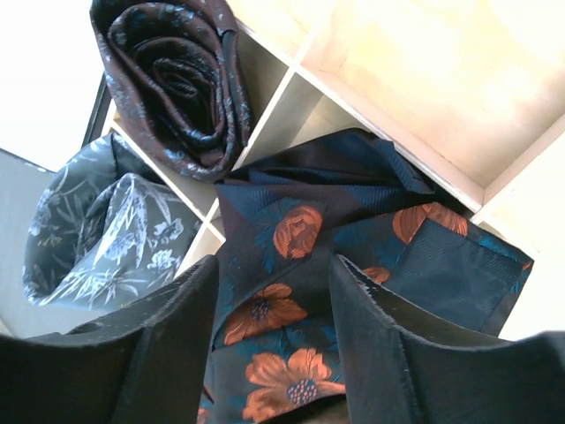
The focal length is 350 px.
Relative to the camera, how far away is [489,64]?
0.166 m

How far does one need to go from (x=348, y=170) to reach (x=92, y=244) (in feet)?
0.695

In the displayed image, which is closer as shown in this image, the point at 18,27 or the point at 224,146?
the point at 224,146

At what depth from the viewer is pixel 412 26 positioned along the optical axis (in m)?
0.179

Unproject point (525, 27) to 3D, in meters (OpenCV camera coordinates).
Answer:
(0.111, -0.085, 0.156)

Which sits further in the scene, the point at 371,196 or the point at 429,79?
the point at 429,79

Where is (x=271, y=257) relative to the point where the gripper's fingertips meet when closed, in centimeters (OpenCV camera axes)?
(-0.1, -0.3, -0.6)

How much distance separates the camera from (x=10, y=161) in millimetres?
442

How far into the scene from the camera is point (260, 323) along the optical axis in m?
0.154

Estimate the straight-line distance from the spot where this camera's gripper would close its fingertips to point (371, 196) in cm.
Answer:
5.2

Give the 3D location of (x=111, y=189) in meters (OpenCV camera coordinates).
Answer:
(-0.139, -0.021, 0.280)

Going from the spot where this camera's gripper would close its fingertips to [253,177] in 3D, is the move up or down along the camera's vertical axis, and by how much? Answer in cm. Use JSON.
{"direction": "up", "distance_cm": 3.9}

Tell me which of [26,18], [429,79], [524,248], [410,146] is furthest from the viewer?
[26,18]

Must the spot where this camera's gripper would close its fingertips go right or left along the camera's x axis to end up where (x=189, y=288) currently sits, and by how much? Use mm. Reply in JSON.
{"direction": "left", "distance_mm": 24}

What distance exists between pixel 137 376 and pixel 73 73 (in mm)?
290

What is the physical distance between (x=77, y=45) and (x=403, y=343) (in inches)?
12.07

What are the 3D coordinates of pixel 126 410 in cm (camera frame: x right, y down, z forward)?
(-2.9, 3.7, 6.4)

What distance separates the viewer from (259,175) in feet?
0.567

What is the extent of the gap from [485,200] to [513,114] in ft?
0.172

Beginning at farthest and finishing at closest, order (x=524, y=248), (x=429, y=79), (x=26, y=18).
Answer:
(x=26, y=18) → (x=429, y=79) → (x=524, y=248)

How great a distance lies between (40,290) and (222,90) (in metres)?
0.171

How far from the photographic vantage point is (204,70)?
0.217 metres

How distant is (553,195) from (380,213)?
8.8cm

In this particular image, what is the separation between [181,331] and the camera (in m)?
0.093

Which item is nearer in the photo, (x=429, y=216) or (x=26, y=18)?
(x=429, y=216)

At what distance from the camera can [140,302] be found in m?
0.092

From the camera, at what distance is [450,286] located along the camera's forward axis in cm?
14.6
